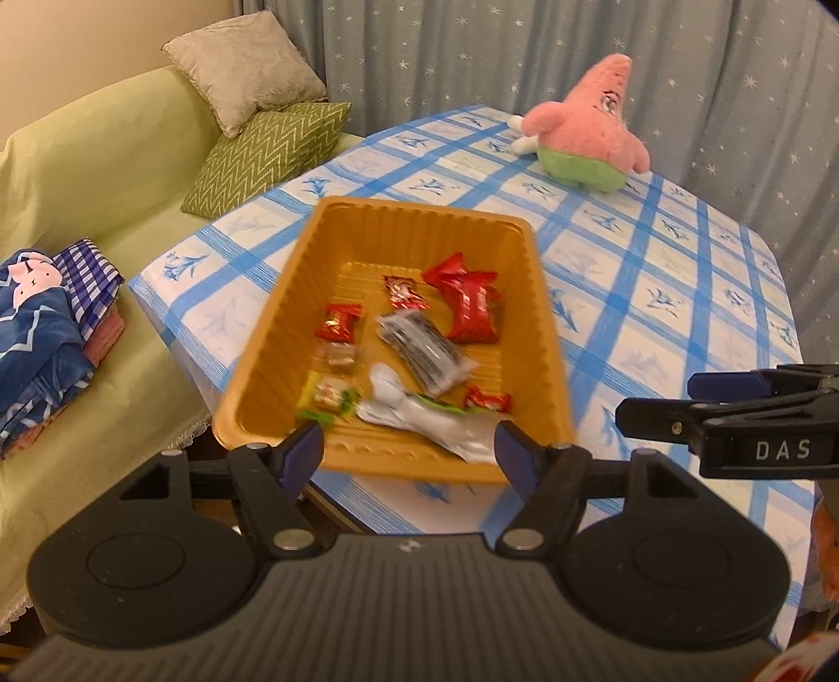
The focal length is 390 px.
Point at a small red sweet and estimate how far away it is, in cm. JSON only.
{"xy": [476, 398], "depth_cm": 28.4}
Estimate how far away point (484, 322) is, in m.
0.325
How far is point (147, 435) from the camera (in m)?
0.762
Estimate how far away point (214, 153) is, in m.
0.975
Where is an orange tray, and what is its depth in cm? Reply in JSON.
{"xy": [351, 242], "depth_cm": 39.1}
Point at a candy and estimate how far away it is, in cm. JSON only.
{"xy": [342, 316], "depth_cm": 33.0}
